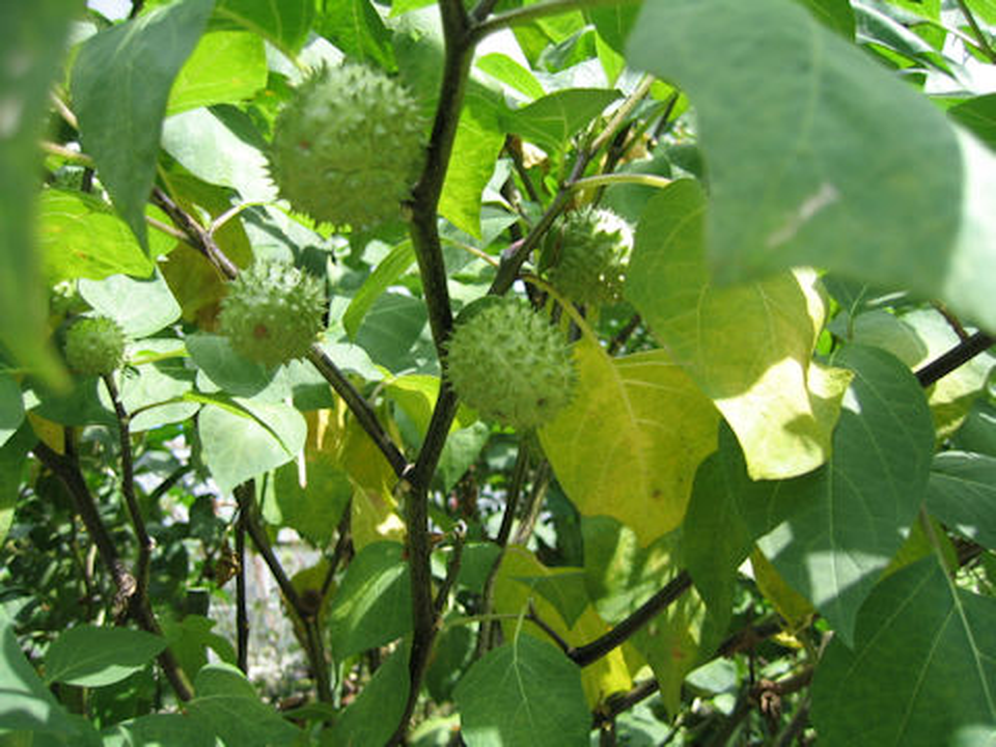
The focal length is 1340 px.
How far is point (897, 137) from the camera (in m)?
0.25
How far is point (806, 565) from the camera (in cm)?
37.2
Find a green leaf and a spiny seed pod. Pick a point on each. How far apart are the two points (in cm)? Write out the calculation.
Green leaf: pixel (737, 339), depth ≈ 37.1 cm
Spiny seed pod: pixel (347, 146), depth ≈ 34.6 cm
Offset in the image plane ≈ 11.6 cm
Depth offset = 37.1 - 34.6 = 2.5 cm
Distance = √(offset in the image plane² + depth offset²) = √(11.6² + 2.5²) = 11.9 cm
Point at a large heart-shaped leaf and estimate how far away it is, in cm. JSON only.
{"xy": [631, 438], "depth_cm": 42.4}
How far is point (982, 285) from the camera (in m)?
0.24
